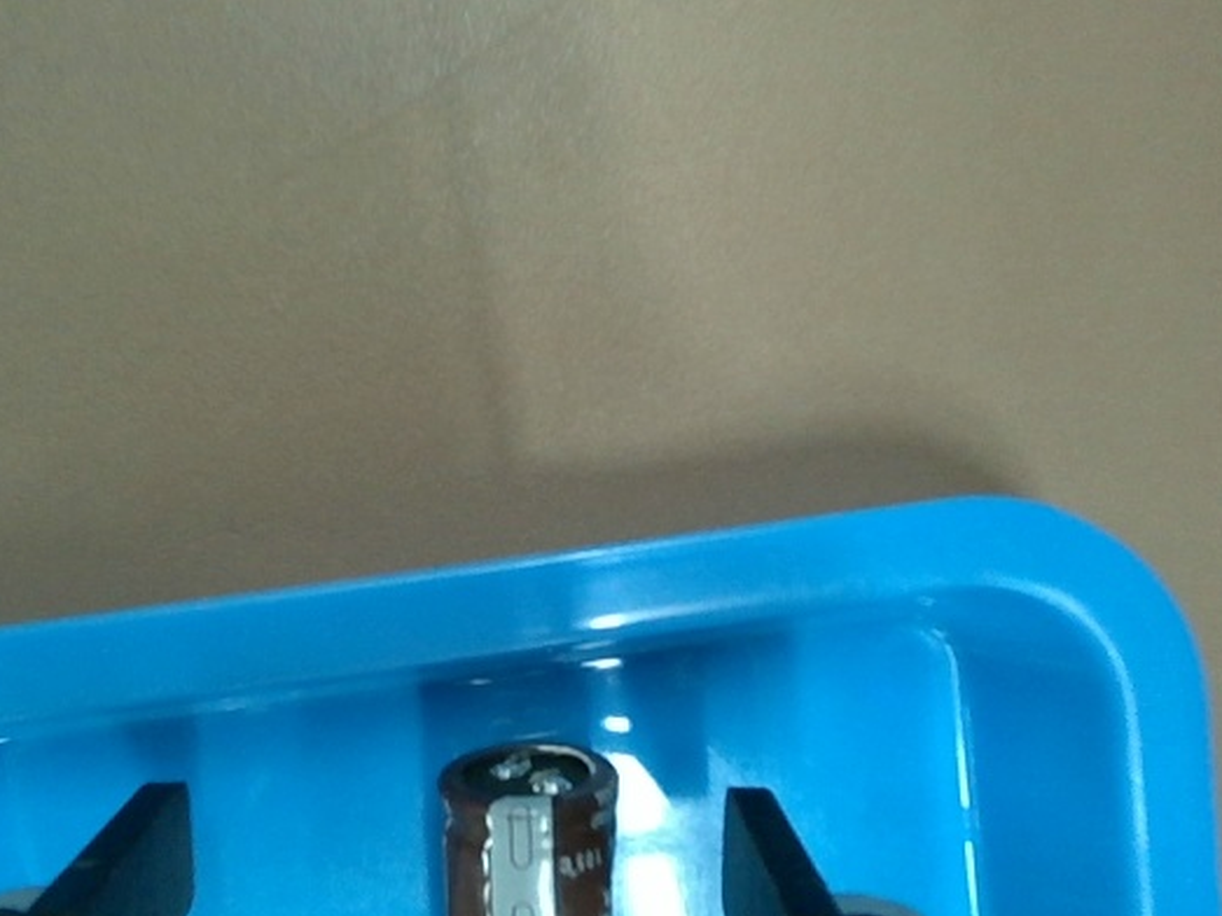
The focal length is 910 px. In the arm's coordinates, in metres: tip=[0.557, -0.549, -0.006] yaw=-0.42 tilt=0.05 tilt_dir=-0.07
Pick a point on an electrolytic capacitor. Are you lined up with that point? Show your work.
Electrolytic capacitor: pixel (526, 891)
Where the gripper would land: (457, 836)
Offset right in the picture ≈ 0.011 m
Offset up in the picture ≈ 0.006 m (measured in the arm's xy plane; from this camera angle, the point appears below the landing spot)
Picture right, in the arm's axes = (cos(yaw), sin(yaw)) = (cos(-0.42), sin(-0.42)) = (0.913, -0.408)
Picture up, in the arm's axes = (-sin(yaw), cos(yaw)) = (0.408, 0.913)
Move = offset right × picture right + offset up × picture up = 0.011 × (0.913, -0.408) + 0.006 × (0.408, 0.913) = (0.012, 0.001) m
New position = tip + move = (0.557, -0.549) + (0.012, 0.001) = (0.569, -0.548) m
Length of the move = √(0.012² + 0.001²) = 0.012 m
Lined up (within 0.02 m)? 0.012 < 0.02, so yes
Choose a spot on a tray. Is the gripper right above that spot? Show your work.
Tray: pixel (741, 578)
Where the gripper would land: (457, 836)
Offset right in the picture ≈ 0.044 m
Offset up in the picture ≈ 0.051 m
Picture right, in the arm's axes = (cos(yaw), sin(yaw)) = (cos(-0.42), sin(-0.42)) = (0.913, -0.408)
Picture up, in the arm's axes = (-sin(yaw), cos(yaw)) = (0.408, 0.913)
Move = offset right × picture right + offset up × picture up = 0.044 × (0.913, -0.408) + 0.051 × (0.408, 0.913) = (0.061, 0.029) m
New position = tip + move = (0.557, -0.549) + (0.061, 0.029) = (0.618, -0.520) m
Length of the move = √(0.061² + 0.029²) = 0.068 m
Lined up (within 0.02 m)? 0.068 ≥ 0.02, so no
